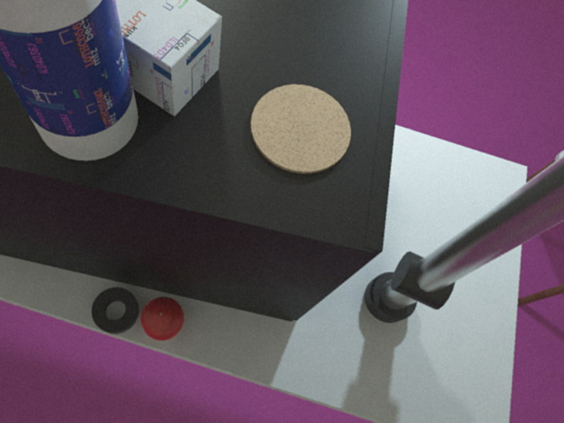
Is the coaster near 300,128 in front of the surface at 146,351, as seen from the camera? yes
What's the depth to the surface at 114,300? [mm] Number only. 720
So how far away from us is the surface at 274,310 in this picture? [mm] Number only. 711
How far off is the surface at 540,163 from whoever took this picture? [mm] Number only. 2140
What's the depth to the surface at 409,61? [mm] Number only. 2241
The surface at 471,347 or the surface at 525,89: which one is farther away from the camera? surface at 525,89
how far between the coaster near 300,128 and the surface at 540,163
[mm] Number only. 2026
